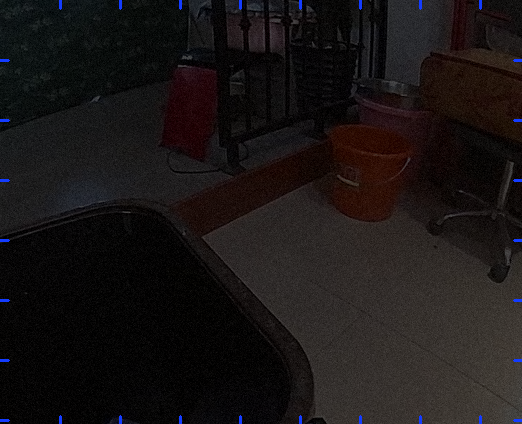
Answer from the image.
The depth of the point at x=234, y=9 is 1.31 m.
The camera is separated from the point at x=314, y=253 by 1.36 m.
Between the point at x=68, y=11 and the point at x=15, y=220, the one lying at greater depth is the point at x=68, y=11.
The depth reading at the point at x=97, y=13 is 2.23 m.
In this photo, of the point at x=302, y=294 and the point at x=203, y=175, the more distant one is the point at x=203, y=175.
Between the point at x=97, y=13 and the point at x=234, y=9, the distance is 1.27 m.
